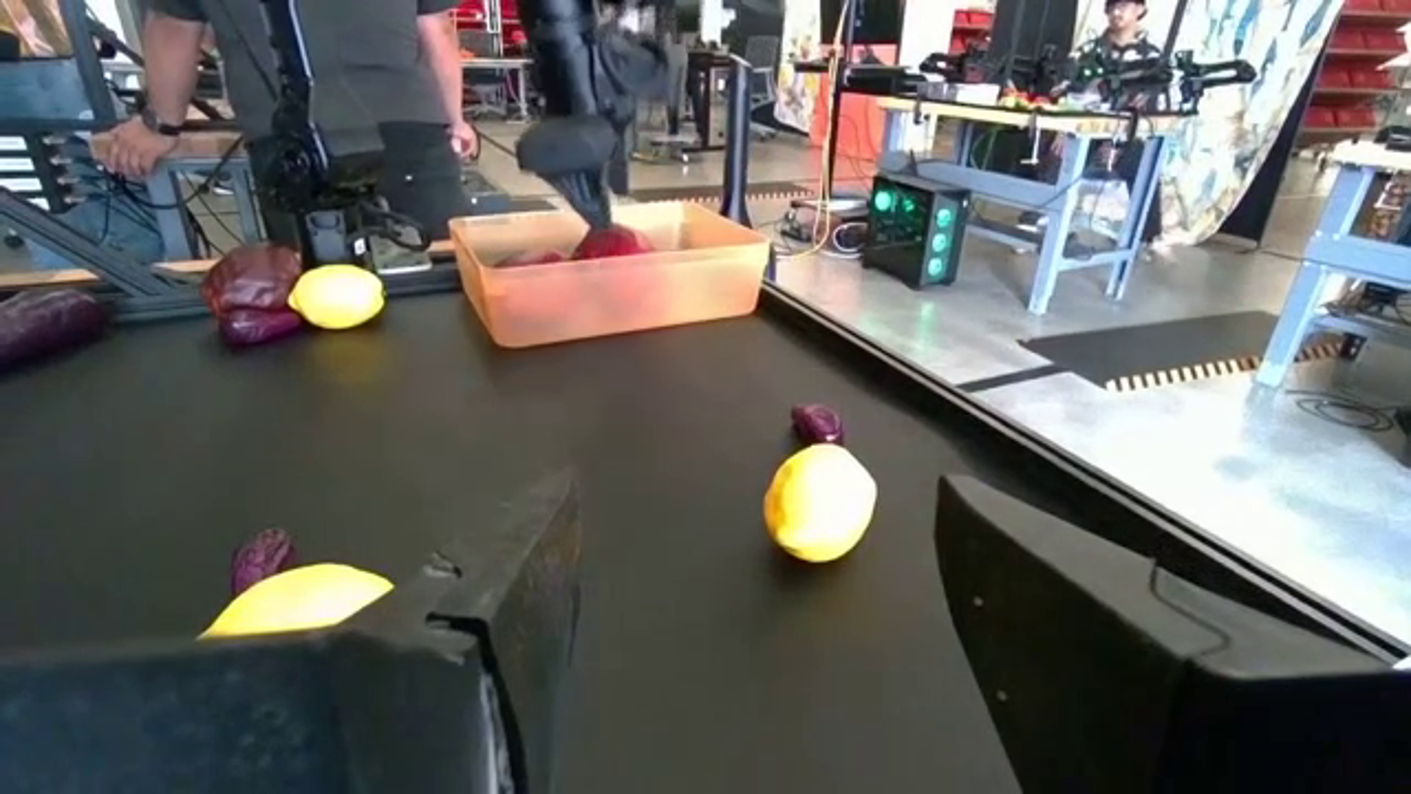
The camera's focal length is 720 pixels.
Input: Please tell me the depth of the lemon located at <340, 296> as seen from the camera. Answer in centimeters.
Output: around 59.3 cm
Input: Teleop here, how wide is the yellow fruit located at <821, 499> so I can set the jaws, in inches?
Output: around 2.2 in
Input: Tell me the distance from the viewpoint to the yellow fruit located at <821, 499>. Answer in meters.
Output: around 0.336 m
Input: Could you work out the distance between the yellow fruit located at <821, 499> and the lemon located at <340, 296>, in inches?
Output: around 18.1 in
